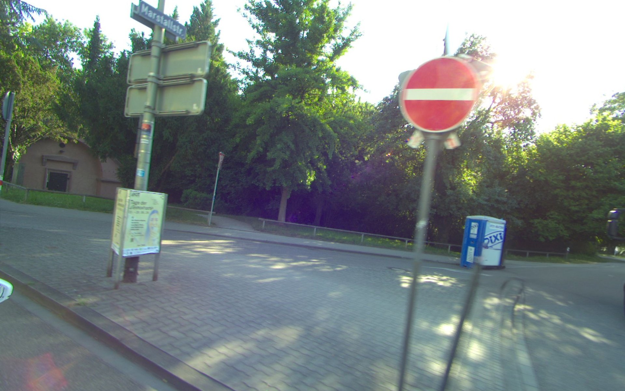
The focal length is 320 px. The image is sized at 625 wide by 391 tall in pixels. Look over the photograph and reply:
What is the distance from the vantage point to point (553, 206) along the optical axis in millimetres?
19315

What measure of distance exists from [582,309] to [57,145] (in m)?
29.4

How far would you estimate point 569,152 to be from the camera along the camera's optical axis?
17.4 m

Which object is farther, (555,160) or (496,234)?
(555,160)

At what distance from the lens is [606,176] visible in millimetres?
16408

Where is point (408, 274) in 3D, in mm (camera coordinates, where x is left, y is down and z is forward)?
(-2723, 1945, 9291)

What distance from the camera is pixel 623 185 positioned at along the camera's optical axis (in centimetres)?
1618

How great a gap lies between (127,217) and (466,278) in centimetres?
1045

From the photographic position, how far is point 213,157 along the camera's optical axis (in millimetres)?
14976

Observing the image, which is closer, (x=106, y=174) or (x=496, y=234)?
(x=496, y=234)

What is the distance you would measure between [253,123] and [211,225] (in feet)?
15.9

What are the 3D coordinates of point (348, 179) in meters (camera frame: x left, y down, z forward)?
(-2.41, -1.66, 22.67)

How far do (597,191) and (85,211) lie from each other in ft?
85.8

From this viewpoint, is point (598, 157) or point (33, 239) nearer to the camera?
point (33, 239)

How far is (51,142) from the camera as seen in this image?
22.2 m

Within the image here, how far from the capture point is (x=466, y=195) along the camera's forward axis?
17.1 meters

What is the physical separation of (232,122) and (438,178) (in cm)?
1306

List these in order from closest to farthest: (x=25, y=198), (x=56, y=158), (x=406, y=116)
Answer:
1. (x=406, y=116)
2. (x=25, y=198)
3. (x=56, y=158)

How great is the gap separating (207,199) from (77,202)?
15906 millimetres

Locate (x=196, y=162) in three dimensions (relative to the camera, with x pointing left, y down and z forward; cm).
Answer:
(537, -186, 1472)

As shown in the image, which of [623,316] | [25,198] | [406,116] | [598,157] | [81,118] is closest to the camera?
[406,116]

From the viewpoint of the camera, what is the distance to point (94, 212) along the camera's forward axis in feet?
43.2

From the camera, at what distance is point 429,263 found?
14037 mm
